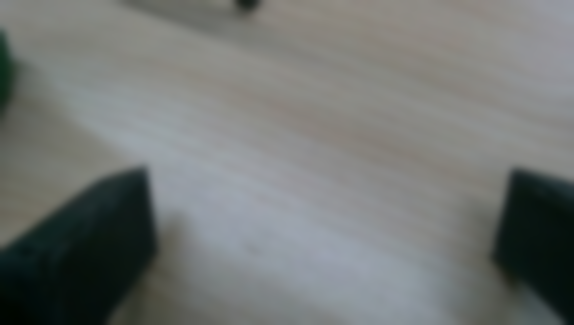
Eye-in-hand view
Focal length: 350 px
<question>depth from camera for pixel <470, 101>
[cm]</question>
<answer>About 11.6 cm from the camera.</answer>
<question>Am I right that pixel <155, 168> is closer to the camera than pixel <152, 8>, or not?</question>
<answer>yes</answer>
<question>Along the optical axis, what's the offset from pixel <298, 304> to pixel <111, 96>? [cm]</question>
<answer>It's 2.9 cm farther away.</answer>
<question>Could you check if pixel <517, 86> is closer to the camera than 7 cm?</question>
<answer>no</answer>
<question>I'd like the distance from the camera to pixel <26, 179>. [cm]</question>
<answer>That's 10.8 cm.</answer>
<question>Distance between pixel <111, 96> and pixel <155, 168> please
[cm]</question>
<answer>The distance is about 3.3 cm.</answer>
